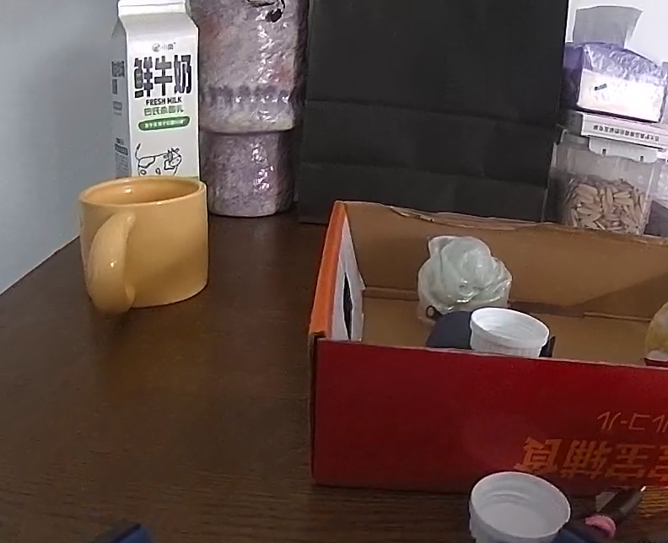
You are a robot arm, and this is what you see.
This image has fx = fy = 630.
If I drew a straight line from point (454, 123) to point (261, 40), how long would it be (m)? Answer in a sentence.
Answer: Point (454, 123) and point (261, 40) sit about 0.207 metres from each other.
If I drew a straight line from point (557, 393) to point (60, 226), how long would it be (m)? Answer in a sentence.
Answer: Point (557, 393) and point (60, 226) sit about 0.741 metres from each other.
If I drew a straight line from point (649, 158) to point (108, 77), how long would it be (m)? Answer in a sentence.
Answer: Point (649, 158) and point (108, 77) sit about 0.629 metres from each other.
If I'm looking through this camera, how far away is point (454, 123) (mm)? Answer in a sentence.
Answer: The distance between the lens and point (454, 123) is 616 millimetres.
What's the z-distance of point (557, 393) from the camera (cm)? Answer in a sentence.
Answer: From the lens, point (557, 393) is about 23.2 centimetres away.
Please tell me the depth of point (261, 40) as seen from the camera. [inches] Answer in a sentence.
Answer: The camera sees point (261, 40) at a depth of 23.5 inches.
